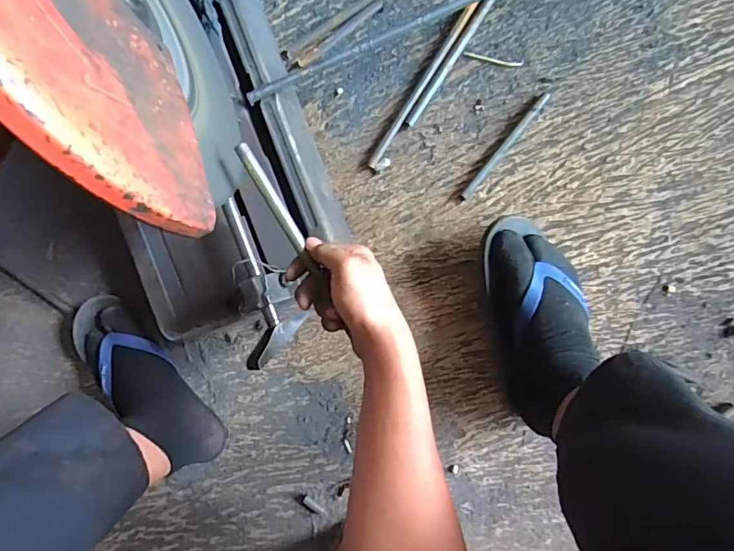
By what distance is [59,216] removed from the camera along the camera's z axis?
676 mm

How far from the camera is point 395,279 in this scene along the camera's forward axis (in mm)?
609

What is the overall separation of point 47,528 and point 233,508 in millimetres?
314

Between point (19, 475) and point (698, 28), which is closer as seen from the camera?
point (19, 475)

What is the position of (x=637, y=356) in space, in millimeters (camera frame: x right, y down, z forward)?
(204, 61, 358)

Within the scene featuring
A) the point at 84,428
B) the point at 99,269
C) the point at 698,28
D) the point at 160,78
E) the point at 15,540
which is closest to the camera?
the point at 160,78

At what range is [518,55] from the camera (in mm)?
564

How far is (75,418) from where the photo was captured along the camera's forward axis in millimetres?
481

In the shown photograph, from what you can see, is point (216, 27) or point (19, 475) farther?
point (216, 27)

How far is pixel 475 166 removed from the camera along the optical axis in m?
0.581

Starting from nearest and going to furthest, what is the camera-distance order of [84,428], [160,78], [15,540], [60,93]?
[60,93] < [160,78] < [15,540] < [84,428]

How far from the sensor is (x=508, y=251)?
1.670 feet

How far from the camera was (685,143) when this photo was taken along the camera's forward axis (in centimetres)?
53.8

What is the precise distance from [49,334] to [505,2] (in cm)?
76.7

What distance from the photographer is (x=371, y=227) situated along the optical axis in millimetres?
610

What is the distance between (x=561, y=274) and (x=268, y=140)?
14.56 inches

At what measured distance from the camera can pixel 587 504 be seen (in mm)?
305

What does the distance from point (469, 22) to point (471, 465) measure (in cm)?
54.8

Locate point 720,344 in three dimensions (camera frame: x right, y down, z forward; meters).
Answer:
(0.405, 0.079, 0.544)

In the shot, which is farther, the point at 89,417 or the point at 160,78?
the point at 89,417

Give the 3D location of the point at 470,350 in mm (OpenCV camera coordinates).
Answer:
(131, 95, 603)

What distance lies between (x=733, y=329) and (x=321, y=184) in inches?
19.87

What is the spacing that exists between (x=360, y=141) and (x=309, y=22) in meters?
0.165
